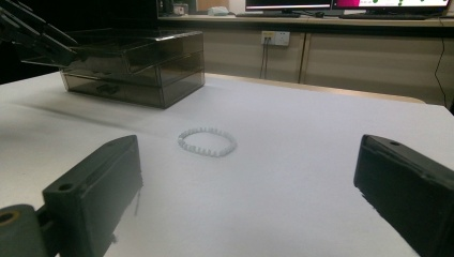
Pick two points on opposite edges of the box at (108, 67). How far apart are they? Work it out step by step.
True size ~ 22.6 cm
Endpoints: (57, 66), (203, 70)
Apparent size = sqrt((203 - 57)**2 + (70 - 66)**2) = 146 px
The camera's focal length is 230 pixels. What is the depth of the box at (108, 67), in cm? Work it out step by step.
Distance = focal length * true size / apparent size = 230 * 22.6 / 146 = 35.6 cm
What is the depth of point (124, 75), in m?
0.37
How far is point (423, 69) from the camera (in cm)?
119.3
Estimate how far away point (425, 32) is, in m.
1.13
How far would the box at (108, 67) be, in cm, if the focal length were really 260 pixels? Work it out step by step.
Distance = focal length * true size / apparent size = 260 * 22.6 / 146 = 40.2 cm
